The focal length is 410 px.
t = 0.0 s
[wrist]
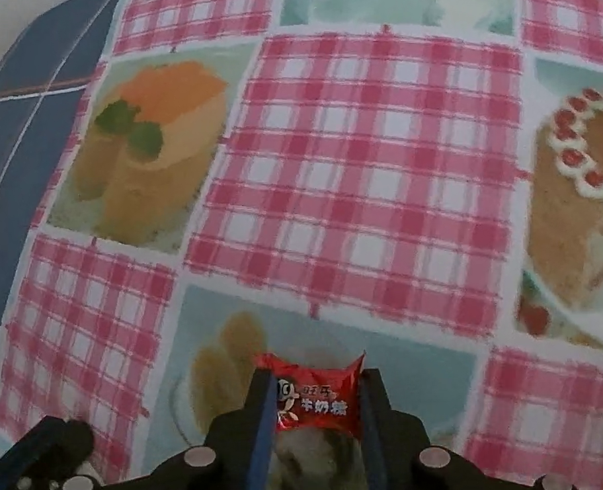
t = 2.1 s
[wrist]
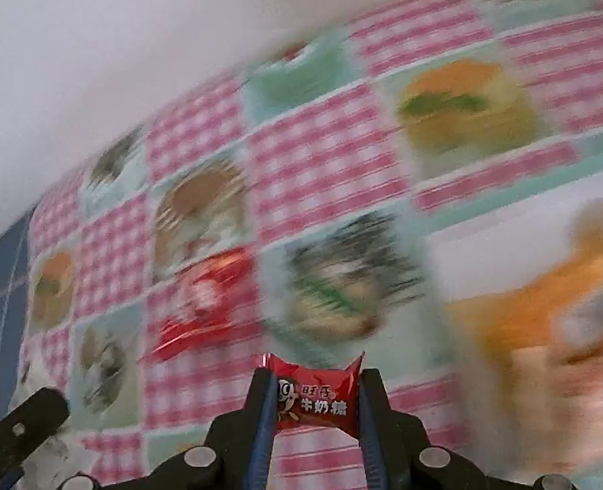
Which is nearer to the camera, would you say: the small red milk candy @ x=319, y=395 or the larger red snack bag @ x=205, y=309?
The small red milk candy
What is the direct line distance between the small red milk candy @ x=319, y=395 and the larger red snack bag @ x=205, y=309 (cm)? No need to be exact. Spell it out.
Seventeen centimetres
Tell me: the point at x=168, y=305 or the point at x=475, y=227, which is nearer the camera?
The point at x=475, y=227
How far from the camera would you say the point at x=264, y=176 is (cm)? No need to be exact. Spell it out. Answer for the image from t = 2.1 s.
Thirty-four centimetres
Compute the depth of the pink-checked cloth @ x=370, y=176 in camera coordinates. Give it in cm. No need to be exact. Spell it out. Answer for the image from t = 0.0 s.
Fifteen centimetres
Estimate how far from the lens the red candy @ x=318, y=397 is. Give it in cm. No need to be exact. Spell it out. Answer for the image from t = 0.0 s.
Eleven centimetres
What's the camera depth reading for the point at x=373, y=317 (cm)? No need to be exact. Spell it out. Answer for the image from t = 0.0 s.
Thirteen centimetres
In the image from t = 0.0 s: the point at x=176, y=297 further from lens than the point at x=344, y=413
Yes
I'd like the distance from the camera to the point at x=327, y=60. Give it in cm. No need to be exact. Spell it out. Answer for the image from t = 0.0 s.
Seventeen centimetres
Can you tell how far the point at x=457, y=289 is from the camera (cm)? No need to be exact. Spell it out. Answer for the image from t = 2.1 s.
Twenty-three centimetres
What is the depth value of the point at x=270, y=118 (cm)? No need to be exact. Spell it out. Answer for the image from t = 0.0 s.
Seventeen centimetres
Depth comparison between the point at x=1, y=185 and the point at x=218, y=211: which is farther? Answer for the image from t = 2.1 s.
The point at x=1, y=185
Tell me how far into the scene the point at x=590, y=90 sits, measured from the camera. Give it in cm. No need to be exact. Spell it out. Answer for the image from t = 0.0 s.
Thirteen centimetres
